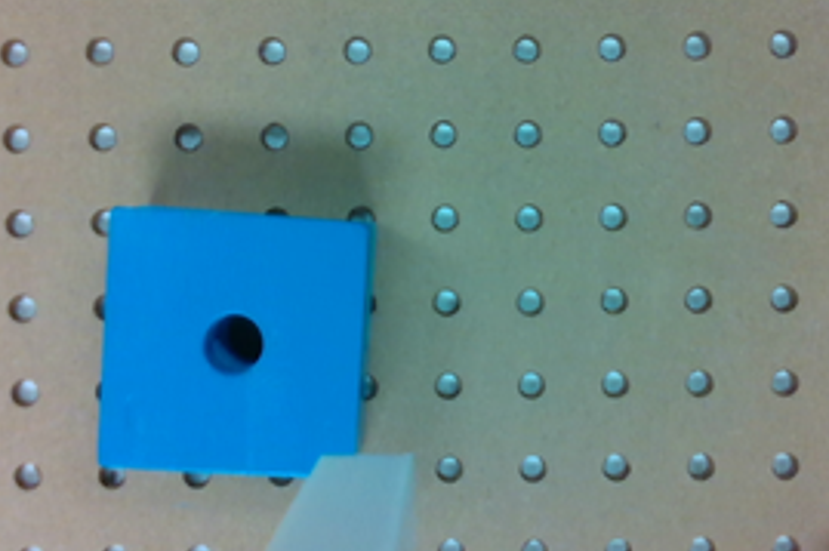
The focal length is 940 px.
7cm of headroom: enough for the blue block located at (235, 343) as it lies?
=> Yes
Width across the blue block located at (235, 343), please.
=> 7.0cm
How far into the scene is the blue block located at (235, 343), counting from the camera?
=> 27.8cm
